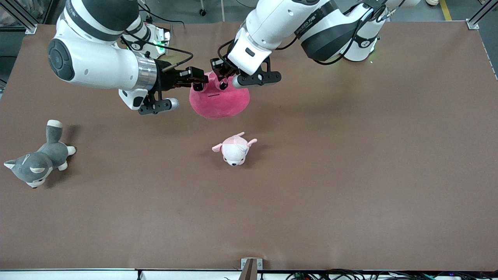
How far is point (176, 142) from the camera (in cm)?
114.6
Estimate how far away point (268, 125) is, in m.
1.166
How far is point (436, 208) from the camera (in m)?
1.021
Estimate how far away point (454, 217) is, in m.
1.007
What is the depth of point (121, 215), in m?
1.037
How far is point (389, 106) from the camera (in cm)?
118.8
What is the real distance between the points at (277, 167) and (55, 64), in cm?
83.3
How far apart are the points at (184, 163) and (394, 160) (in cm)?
89.9
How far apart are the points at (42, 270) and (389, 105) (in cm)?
158.8
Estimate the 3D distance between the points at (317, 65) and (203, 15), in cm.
163.6
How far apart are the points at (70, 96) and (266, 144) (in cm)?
97.0
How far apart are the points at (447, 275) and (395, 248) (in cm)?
19.0
